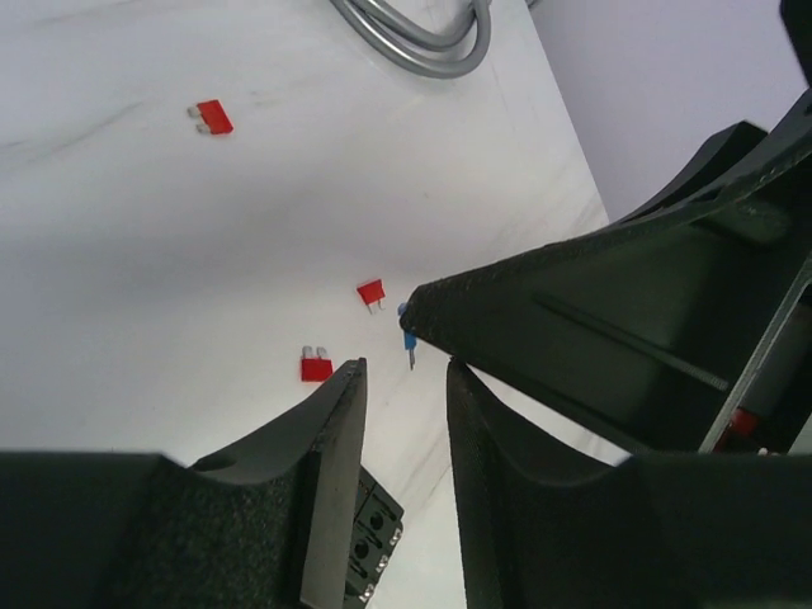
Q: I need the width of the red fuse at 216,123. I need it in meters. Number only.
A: 0.018
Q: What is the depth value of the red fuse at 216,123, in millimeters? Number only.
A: 271
